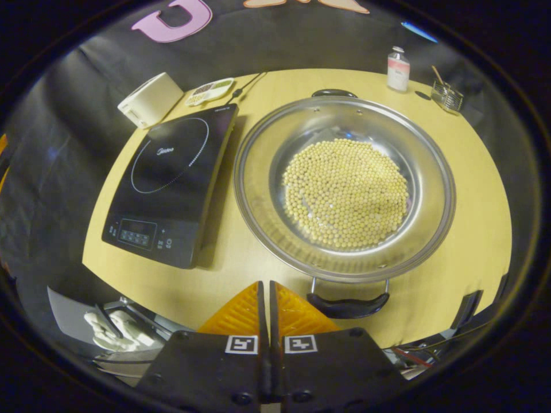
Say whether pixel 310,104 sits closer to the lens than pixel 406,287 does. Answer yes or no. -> no
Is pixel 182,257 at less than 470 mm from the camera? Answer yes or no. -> yes
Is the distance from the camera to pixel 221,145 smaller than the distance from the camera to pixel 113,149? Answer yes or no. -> yes
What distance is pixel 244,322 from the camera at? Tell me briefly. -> Maybe 83 mm.
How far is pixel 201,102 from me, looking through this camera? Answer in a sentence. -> The depth is 440 mm.
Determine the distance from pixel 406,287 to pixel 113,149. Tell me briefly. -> Best guess: 1070 mm.
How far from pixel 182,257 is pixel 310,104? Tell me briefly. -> Estimated: 311 mm.
